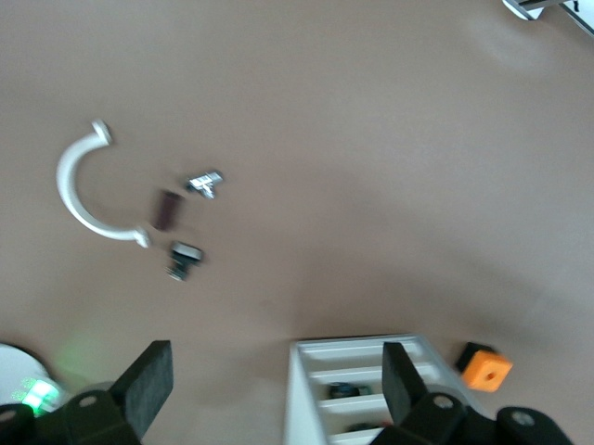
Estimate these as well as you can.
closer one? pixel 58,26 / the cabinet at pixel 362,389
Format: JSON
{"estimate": "pixel 58,26"}
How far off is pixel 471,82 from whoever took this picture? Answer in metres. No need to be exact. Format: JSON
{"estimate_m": 0.61}
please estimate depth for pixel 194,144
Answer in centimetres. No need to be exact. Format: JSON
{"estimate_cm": 57}
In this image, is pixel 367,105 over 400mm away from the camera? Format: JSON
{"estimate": true}
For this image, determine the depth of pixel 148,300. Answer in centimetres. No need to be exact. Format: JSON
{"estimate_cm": 65}
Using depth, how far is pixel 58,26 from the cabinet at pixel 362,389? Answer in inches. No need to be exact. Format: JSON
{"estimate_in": 30}
